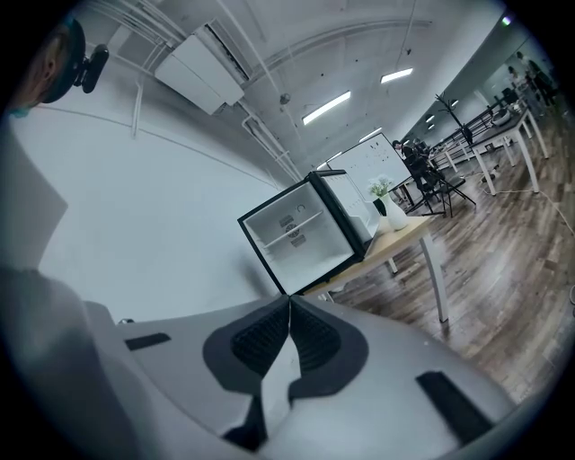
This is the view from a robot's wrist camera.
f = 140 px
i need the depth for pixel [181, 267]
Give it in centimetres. 47.9 centimetres from the camera.
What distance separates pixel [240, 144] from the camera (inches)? 94.5 inches from the camera.
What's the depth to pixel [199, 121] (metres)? Maybe 1.416 metres.
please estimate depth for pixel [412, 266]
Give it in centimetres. Depth: 124.7 centimetres.
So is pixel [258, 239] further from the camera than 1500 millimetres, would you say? no
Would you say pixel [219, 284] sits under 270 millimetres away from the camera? no
